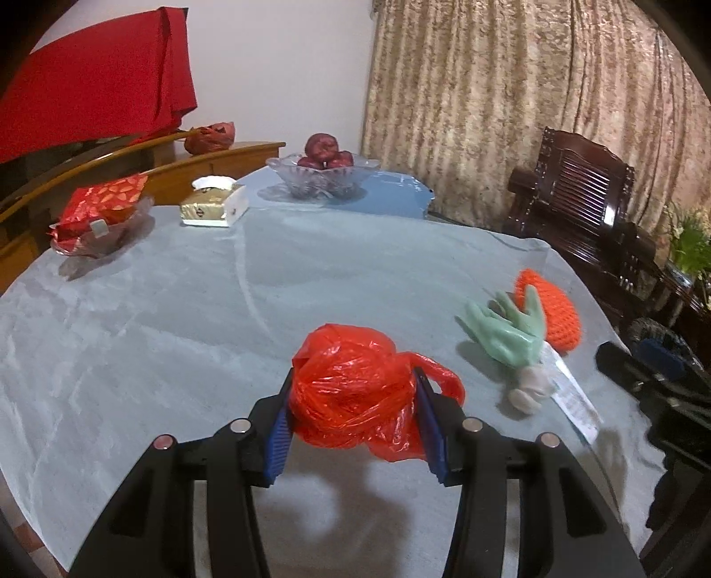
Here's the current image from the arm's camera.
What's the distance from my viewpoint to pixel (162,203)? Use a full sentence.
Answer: The camera depth at pixel (162,203) is 0.857 m.
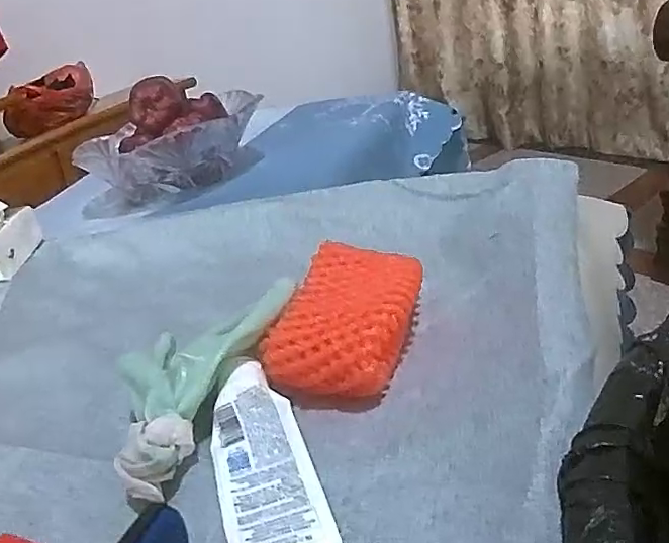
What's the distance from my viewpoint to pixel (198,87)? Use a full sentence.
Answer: The camera depth at pixel (198,87) is 2.038 m.
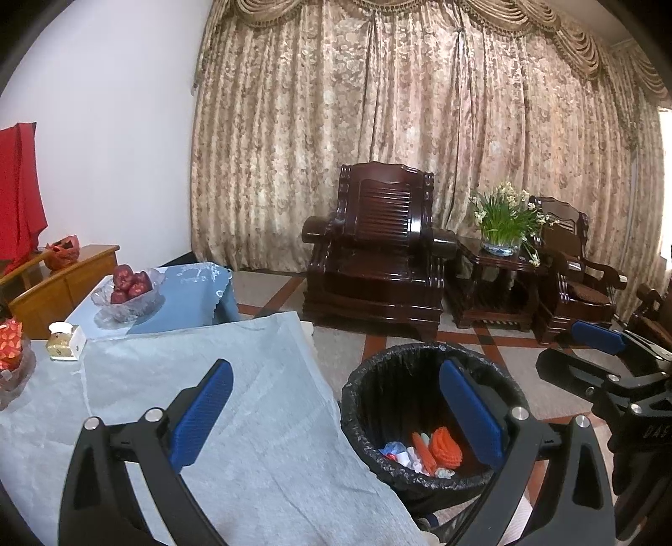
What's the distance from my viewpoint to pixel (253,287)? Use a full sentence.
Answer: The camera depth at pixel (253,287) is 2.015 m.
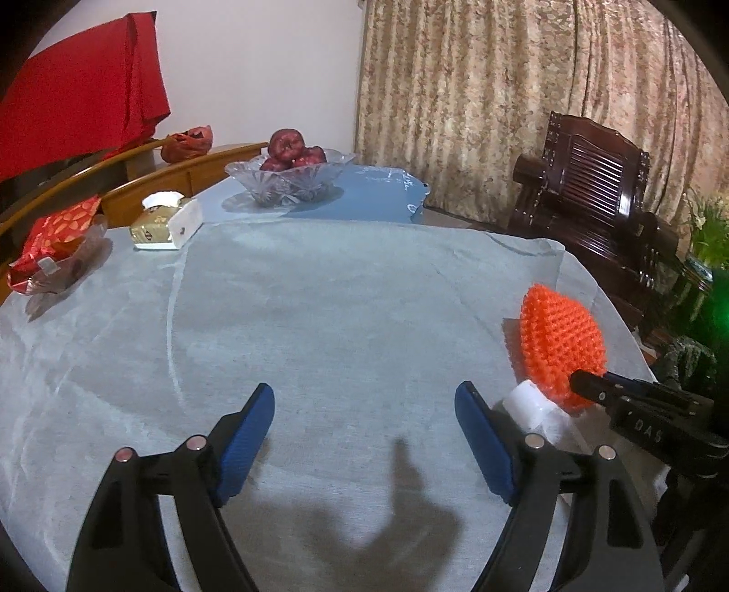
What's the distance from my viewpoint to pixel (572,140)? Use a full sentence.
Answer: The camera depth at pixel (572,140) is 1.061 m.
